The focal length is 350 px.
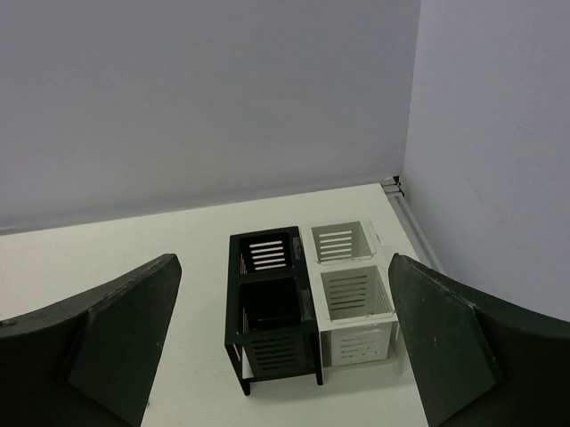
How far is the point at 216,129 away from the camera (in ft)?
2.444

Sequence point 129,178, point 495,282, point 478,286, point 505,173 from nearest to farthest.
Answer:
point 505,173, point 495,282, point 478,286, point 129,178

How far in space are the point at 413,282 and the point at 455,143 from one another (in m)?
0.534

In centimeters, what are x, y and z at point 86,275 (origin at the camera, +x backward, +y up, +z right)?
(-69.1, -12.6, -38.8)

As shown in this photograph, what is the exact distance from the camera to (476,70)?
19.30 inches

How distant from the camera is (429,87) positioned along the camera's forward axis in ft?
2.097

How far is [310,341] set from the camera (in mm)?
415

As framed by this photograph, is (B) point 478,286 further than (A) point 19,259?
No

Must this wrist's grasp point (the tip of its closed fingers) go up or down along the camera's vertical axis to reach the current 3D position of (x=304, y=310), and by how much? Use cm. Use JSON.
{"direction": "down", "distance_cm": 9.5}

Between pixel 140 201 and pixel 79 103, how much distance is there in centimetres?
25.3

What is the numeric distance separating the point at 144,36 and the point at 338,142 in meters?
0.437

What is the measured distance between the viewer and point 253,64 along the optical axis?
0.667 metres

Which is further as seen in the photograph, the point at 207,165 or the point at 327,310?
the point at 207,165

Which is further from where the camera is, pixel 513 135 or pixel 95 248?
pixel 95 248

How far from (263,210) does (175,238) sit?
0.649ft

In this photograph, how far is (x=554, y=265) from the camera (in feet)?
1.276

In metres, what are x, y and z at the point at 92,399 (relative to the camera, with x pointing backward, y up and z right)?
(-0.084, -0.045, -0.046)

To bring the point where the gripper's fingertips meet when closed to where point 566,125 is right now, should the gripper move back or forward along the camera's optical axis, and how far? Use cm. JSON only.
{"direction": "forward", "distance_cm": 20.1}

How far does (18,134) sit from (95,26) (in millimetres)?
298

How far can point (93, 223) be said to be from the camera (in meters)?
0.825

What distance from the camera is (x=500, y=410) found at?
2.86 inches

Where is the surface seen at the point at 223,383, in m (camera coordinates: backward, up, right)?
(-0.488, -0.241, -0.082)

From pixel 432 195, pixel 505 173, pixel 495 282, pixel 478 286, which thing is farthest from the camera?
pixel 432 195

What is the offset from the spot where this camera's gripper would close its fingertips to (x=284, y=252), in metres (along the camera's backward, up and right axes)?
(-0.400, -0.042, 0.004)

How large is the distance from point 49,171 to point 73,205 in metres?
0.098

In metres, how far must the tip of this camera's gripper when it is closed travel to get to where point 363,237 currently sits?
0.380

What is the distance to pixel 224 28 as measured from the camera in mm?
624
